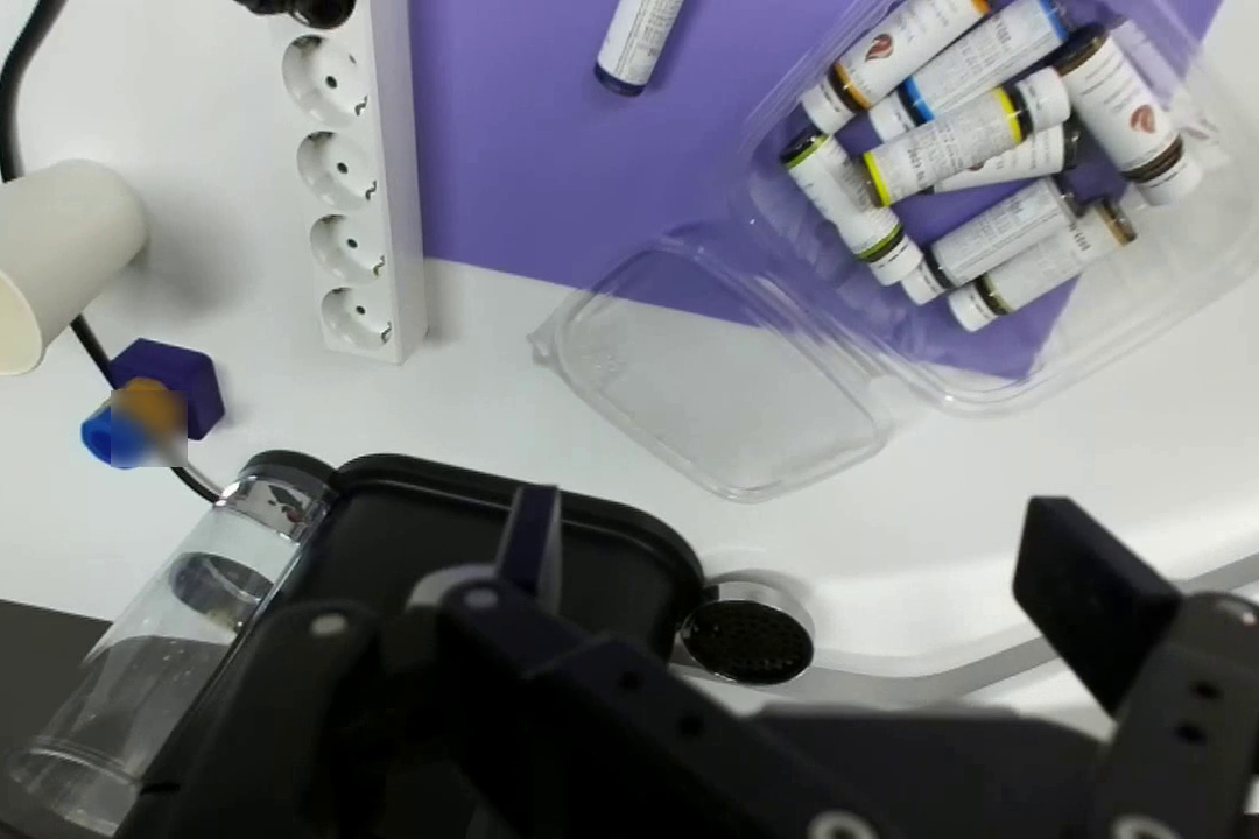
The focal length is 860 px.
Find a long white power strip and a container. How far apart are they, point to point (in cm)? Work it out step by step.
Long white power strip: at (345, 65), depth ≈ 38.9 cm
Container: at (739, 347), depth ≈ 47.3 cm
Difference in the image plane ≈ 22.5 cm
Depth difference = 47.3 - 38.9 = 8.4 cm
Straight-line distance = √(difference in the image plane² + depth difference²) = √(22.5² + 8.4²) = 24.0 cm
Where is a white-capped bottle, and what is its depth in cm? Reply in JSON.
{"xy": [1050, 263], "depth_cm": 37.9}
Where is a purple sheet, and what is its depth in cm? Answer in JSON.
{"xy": [568, 170], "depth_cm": 42.7}
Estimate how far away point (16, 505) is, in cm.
72.3
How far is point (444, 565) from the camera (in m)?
0.55
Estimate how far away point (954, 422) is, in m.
0.48
